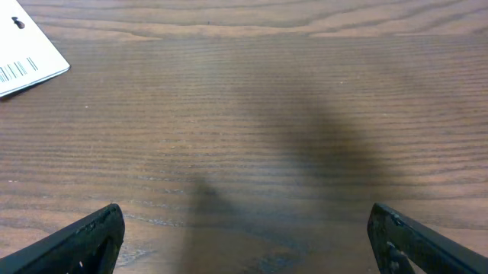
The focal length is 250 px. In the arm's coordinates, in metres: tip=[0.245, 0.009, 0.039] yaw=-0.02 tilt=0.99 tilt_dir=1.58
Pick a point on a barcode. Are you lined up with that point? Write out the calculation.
Barcode: pixel (16, 69)
Going straight down, the gripper lands at: (246, 247)
Gap right in the picture ≈ -0.198 m
Gap up in the picture ≈ 0.140 m
Picture right, in the arm's axes = (cos(yaw), sin(yaw)) = (cos(-0.02), sin(-0.02)) = (1.000, -0.020)
Picture up, in the arm's axes = (-sin(yaw), cos(yaw)) = (0.020, 1.000)
Move = gap right * picture right + gap up * picture up = -0.198 * (1.000, -0.020) + 0.140 * (0.020, 1.000) = (-0.195, 0.144) m
Goal = tip + move = (0.245, 0.009) + (-0.195, 0.144) = (0.050, 0.153) m
Distance to move = sqrt((-0.195)^2 + 0.144^2) = 0.242 m
Lined up (within 0.02 m)? 0.242 >= 0.02, so no
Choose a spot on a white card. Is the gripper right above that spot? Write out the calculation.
White card: pixel (33, 62)
Going straight down, the gripper lands at: (246, 247)
Gap right in the picture ≈ -0.189 m
Gap up in the picture ≈ 0.150 m
Picture right, in the arm's axes = (cos(yaw), sin(yaw)) = (cos(-0.02), sin(-0.02)) = (1.000, -0.020)
Picture up, in the arm's axes = (-sin(yaw), cos(yaw)) = (0.020, 1.000)
Move = gap right * picture right + gap up * picture up = -0.189 * (1.000, -0.020) + 0.150 * (0.020, 1.000) = (-0.186, 0.154) m
Goal = tip + move = (0.245, 0.009) + (-0.186, 0.154) = (0.059, 0.163) m
Distance to move = sqrt((-0.186)^2 + 0.154^2) = 0.241 m
Lined up (within 0.02 m)? 0.241 >= 0.02, so no
